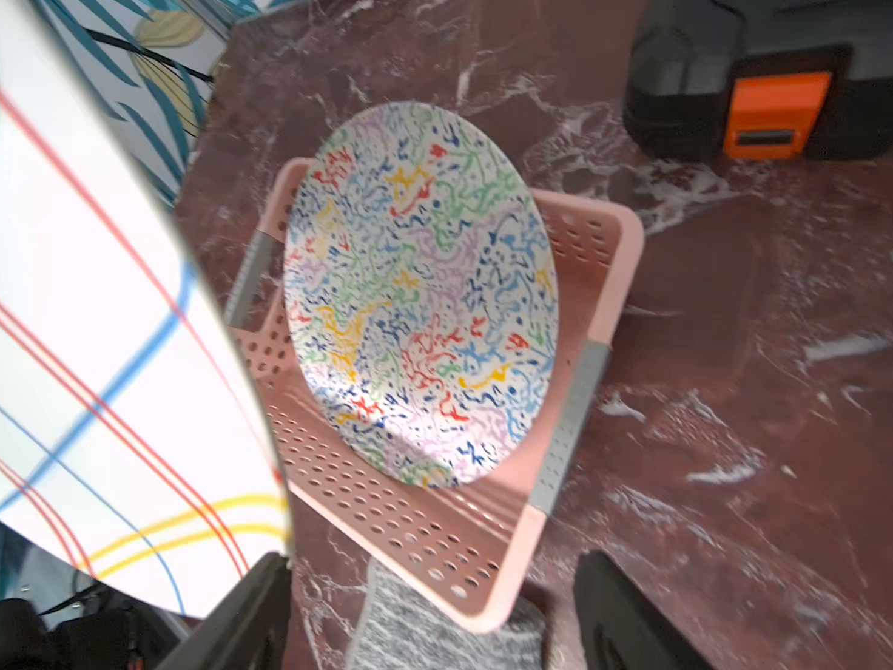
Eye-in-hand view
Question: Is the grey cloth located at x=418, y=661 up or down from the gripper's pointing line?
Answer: down

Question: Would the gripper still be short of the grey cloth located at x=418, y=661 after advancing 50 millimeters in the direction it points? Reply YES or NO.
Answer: YES

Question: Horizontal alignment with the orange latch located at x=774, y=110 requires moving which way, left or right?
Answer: right

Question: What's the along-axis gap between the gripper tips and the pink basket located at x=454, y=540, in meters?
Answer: 0.130 meters

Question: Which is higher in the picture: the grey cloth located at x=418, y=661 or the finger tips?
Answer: the finger tips

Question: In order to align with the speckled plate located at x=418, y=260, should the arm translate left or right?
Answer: left

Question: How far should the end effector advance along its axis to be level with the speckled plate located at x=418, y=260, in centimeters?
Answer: 21.6 centimeters

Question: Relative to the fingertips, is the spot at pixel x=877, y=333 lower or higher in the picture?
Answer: higher

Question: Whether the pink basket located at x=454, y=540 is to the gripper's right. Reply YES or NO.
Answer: YES

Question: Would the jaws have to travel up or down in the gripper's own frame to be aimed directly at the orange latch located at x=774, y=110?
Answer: up

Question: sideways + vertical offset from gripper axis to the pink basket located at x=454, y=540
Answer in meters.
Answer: 0.015 meters to the right, 0.151 meters down

